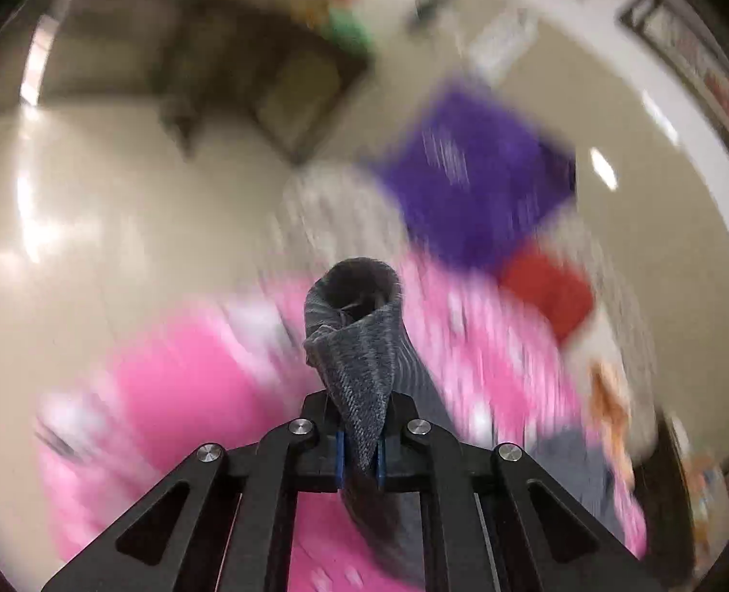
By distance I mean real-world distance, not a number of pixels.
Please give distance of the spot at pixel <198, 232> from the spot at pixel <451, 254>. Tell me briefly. About 96.5 cm apart.
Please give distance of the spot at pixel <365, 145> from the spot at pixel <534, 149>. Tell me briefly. About 123.3 cm apart.
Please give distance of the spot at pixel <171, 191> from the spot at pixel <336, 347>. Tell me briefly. About 133.7 cm apart.
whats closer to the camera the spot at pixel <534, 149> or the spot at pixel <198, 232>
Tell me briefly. Closer: the spot at pixel <534, 149>
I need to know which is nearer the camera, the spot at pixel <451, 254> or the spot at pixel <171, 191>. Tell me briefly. It's the spot at pixel <451, 254>.
